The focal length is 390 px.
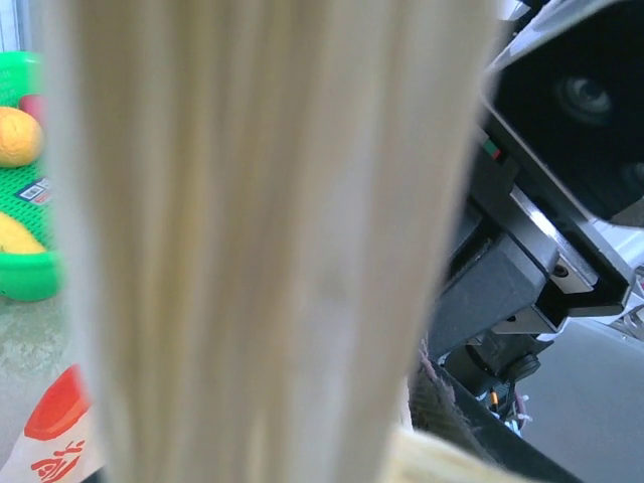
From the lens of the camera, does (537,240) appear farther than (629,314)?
No

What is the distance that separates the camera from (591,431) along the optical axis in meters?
0.557

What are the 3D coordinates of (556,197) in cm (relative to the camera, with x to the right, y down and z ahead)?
(6.5, -1.1, 10.6)

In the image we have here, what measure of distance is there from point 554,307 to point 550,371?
2.013 ft

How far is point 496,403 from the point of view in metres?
0.526

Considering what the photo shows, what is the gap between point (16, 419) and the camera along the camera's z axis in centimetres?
31.5

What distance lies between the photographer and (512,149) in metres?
0.103

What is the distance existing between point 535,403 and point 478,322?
58.4 cm

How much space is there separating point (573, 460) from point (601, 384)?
197mm

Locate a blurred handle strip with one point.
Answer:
[262,242]

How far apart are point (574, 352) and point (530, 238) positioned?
0.737m

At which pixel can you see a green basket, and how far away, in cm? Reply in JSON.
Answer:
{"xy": [25, 278], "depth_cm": 34.5}

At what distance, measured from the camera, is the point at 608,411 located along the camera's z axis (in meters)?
0.603

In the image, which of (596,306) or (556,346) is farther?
(556,346)

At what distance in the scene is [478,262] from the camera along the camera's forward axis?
0.095 meters

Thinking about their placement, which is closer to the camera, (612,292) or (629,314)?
(612,292)

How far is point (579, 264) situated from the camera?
0.367 ft

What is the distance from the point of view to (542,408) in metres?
0.560

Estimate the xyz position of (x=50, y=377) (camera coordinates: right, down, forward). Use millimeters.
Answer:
(-240, 125, 348)
